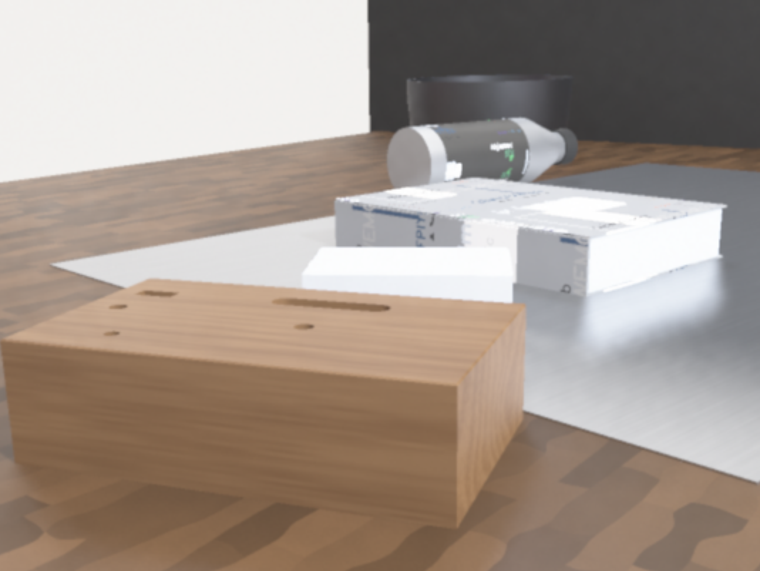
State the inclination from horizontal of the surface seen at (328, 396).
90°
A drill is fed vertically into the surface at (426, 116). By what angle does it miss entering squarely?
84°
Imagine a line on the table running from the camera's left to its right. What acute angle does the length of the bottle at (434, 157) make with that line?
37°
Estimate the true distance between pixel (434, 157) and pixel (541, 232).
28.2 centimetres
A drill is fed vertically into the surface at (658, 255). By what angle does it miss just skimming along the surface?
0°
